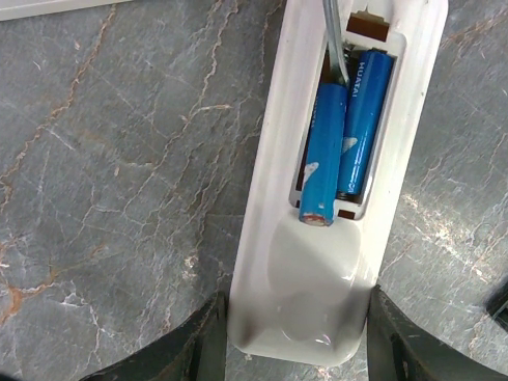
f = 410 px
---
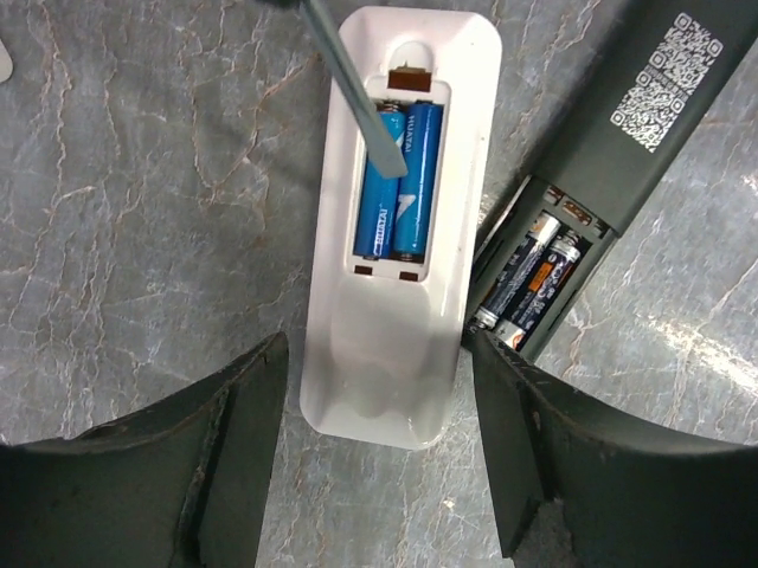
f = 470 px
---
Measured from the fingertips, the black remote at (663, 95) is 12.3 cm away.
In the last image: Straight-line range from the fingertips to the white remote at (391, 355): 0.7 cm.
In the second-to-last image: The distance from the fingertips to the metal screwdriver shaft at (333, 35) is 8.8 cm.
